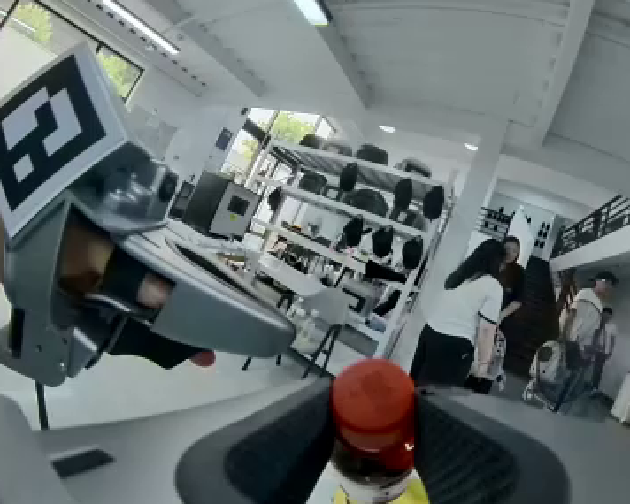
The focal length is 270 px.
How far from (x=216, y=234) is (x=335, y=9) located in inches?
84.94

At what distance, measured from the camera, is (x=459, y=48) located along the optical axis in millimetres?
1573

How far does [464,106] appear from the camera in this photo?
219.7cm

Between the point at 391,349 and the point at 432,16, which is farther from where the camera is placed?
the point at 391,349

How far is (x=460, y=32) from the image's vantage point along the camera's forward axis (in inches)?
56.03

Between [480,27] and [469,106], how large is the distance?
0.97 meters

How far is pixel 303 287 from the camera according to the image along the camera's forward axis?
7.885 ft

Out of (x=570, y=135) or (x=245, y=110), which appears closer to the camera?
(x=570, y=135)

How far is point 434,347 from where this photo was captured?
1540 millimetres

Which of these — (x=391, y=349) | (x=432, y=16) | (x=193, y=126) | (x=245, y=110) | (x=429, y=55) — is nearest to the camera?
(x=432, y=16)

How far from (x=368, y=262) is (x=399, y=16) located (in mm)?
1955

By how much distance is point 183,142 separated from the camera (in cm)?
512.7

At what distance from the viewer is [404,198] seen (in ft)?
6.34

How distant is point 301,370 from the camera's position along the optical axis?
88.27 inches

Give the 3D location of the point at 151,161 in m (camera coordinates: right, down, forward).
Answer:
(-0.101, -0.053, 0.151)

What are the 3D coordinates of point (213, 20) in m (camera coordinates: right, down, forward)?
(-1.346, -2.709, 2.574)

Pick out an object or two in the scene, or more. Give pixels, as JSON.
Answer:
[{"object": "bottle", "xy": [376, 450]}]

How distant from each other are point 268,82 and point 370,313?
11.829 feet
